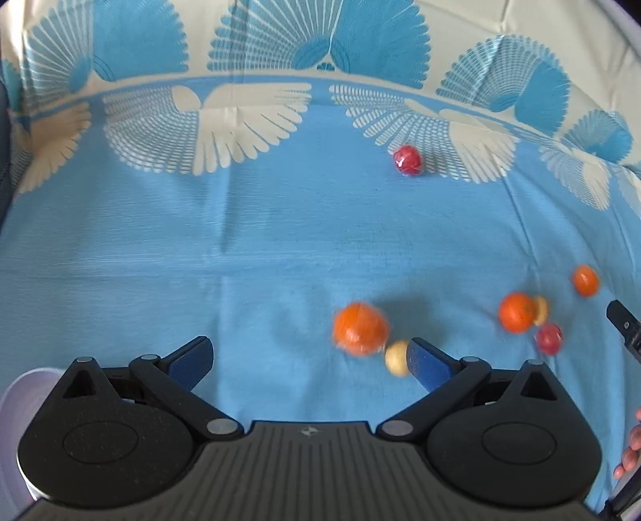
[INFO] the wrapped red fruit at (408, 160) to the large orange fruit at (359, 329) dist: 0.175 metres
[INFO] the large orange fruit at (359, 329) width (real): 0.039 metres
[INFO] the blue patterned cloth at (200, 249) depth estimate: 0.237 metres
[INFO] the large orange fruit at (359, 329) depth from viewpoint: 0.193 metres
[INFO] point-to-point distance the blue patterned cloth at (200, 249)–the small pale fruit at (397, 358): 0.176 metres
